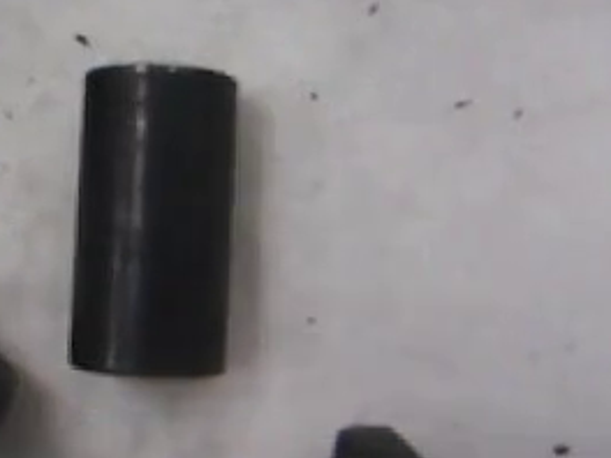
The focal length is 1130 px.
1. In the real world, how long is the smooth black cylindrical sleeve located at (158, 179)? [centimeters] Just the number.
3.7
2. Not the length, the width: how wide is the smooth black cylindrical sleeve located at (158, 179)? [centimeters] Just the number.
1.8
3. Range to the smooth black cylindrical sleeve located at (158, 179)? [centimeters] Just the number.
13.3
